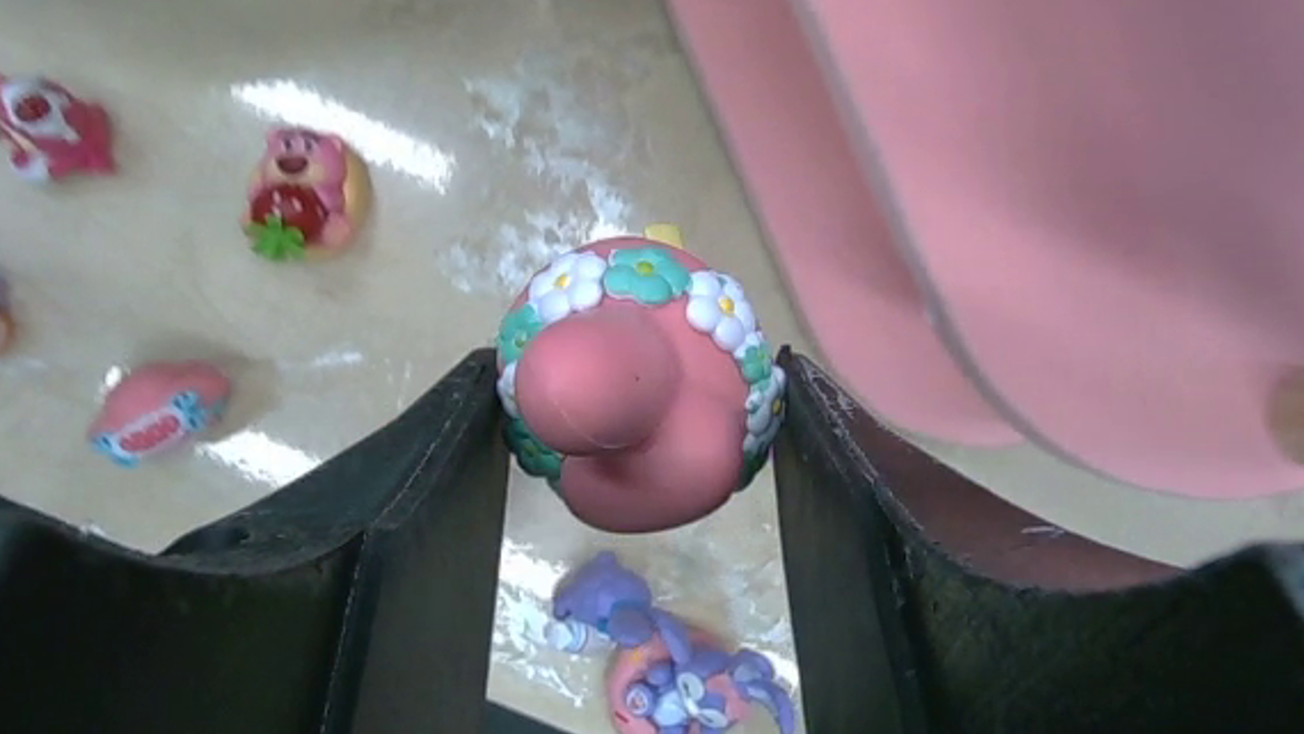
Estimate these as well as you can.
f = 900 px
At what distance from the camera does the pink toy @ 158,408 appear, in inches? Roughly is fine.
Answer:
15 in.
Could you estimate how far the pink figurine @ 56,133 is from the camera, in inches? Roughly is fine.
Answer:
15 in.
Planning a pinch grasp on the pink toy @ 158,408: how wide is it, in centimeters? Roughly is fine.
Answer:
4 cm.
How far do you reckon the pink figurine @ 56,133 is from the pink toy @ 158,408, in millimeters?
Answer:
129 mm.
